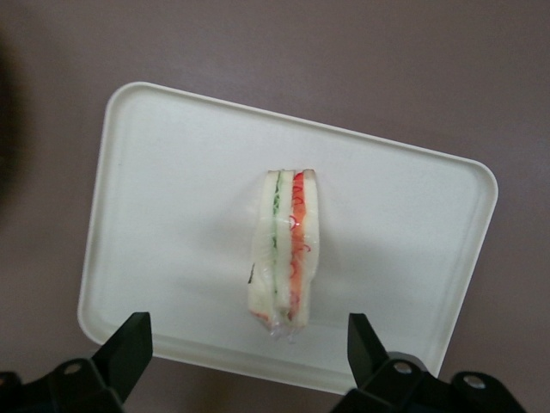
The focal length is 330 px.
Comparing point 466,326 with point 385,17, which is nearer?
point 385,17

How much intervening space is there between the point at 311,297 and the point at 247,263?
74 mm

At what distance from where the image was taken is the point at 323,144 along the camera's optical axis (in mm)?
319

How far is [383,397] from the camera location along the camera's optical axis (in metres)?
0.088

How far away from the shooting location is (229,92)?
0.314 meters

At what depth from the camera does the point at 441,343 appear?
0.350 m

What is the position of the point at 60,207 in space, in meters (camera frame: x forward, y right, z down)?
(0.330, -0.216, -0.003)

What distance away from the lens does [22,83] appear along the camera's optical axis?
31.1cm

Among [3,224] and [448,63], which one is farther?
[3,224]

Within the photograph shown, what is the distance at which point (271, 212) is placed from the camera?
0.924 feet

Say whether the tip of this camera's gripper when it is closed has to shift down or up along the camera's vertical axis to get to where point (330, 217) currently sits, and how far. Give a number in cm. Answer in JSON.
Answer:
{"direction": "up", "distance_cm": 4.6}

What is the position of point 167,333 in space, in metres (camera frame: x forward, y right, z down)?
(0.349, -0.116, 0.129)

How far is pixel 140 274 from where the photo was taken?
339 mm

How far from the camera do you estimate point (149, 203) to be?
1.076ft

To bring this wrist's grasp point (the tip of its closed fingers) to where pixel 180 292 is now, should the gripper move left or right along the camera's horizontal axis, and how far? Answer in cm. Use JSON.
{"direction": "left", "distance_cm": 8.8}

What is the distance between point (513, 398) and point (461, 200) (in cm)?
27.3

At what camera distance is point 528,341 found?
13.85 inches

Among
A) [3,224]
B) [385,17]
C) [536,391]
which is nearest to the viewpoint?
[385,17]

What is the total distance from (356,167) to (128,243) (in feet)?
0.783

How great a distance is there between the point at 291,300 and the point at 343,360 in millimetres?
143

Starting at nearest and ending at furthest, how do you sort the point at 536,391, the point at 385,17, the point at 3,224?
the point at 385,17 < the point at 3,224 < the point at 536,391

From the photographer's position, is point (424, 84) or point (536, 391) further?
point (536, 391)

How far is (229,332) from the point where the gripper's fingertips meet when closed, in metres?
0.204

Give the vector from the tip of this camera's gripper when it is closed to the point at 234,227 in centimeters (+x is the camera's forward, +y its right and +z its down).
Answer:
(16.8, -3.1, -3.6)

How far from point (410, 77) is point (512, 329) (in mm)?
282

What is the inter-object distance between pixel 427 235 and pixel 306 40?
0.725ft

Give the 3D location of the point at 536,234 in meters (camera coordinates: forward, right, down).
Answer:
(0.334, 0.262, 0.024)
